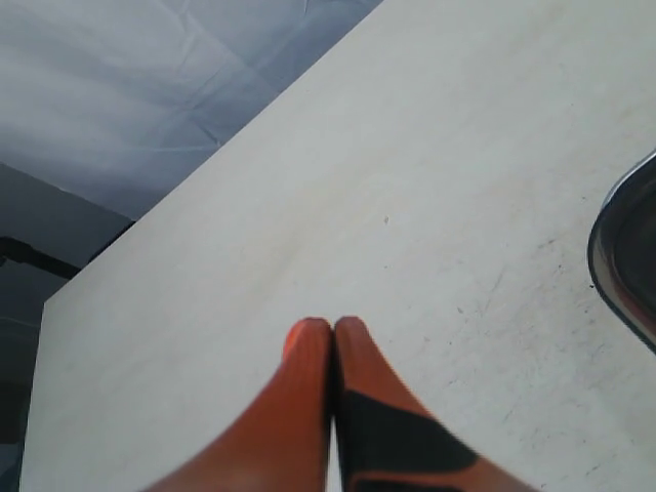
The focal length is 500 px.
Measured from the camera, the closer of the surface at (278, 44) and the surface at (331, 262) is the surface at (331, 262).
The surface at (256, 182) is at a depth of 20.2 inches.
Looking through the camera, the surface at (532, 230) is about 12.3 inches away.
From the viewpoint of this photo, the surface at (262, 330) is 16.3 inches away.
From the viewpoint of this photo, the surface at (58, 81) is 21.8 inches away.
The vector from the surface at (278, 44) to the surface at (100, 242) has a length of 15.9 inches.
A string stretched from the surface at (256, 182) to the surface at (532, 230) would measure 11.2 inches.
